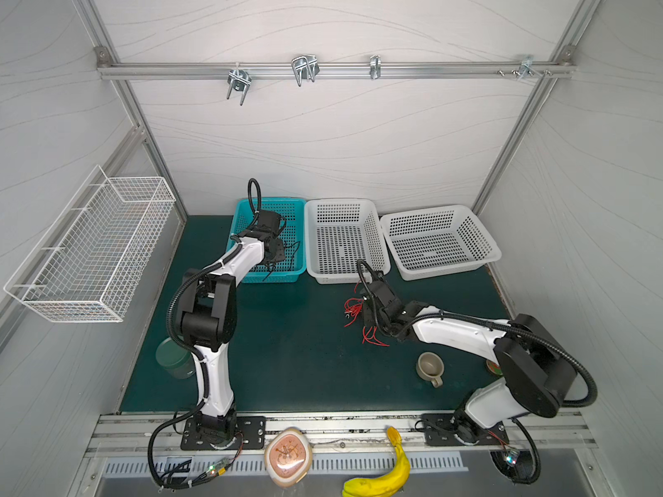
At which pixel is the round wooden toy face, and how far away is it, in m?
(289, 447), 0.708 m
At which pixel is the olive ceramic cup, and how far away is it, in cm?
(430, 366), 85.5 cm
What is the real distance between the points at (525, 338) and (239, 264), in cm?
53.0
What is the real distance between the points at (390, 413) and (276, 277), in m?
0.480
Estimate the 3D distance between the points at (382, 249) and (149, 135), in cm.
84.4
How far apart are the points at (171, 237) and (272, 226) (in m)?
0.587
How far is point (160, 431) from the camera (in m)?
0.665
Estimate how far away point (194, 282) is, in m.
0.543
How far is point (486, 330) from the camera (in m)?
0.510
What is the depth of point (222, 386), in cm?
63.4
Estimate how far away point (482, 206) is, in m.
1.208
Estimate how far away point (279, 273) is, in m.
0.923
